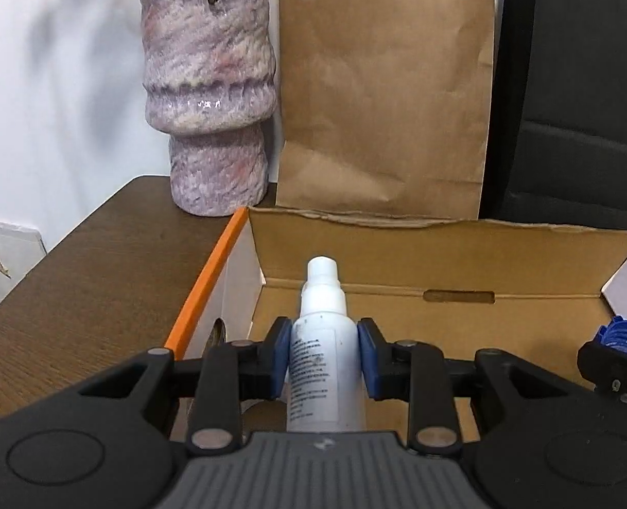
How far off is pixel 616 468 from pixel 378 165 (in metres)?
0.333

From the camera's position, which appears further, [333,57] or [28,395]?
[333,57]

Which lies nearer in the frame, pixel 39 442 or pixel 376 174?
pixel 39 442

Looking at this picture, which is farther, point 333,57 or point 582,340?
point 333,57

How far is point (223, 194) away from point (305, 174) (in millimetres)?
85

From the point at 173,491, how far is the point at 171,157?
371mm

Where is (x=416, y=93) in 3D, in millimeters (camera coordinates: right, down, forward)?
(90, -141, 308)

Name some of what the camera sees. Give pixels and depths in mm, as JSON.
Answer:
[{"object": "white bottle", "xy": [326, 352], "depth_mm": 130}]

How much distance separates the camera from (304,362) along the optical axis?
0.129 metres

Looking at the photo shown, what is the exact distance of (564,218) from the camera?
0.967 feet

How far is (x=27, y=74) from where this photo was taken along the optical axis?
446 mm

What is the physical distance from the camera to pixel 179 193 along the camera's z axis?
37.8 cm

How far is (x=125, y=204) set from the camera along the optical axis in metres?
0.410

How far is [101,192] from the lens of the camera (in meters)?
0.551

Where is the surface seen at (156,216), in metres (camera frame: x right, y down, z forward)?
(-0.169, -0.039, 0.388)

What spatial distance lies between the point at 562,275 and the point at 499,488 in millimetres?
277

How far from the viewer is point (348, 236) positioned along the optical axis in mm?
263

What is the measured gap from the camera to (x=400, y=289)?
284 millimetres
